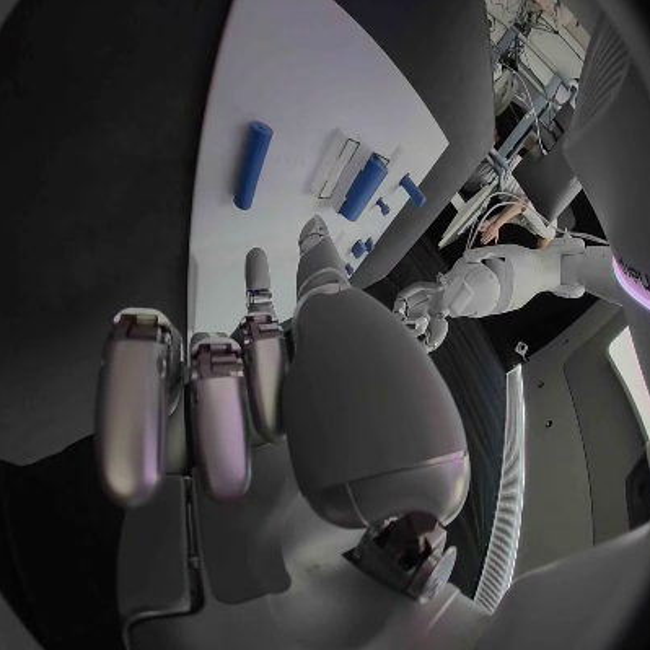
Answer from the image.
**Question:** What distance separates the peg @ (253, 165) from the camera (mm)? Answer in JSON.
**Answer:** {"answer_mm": 120}

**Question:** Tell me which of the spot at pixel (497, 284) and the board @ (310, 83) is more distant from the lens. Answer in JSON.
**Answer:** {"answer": "spot at pixel (497, 284)"}

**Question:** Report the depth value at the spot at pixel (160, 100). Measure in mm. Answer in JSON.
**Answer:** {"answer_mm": 67}

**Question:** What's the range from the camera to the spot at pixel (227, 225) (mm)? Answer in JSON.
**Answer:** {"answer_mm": 163}

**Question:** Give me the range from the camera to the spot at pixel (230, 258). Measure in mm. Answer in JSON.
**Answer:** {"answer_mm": 196}

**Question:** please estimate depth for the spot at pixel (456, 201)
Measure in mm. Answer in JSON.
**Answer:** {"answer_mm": 1310}

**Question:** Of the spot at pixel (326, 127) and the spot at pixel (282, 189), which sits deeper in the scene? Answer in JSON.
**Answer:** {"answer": "spot at pixel (282, 189)"}

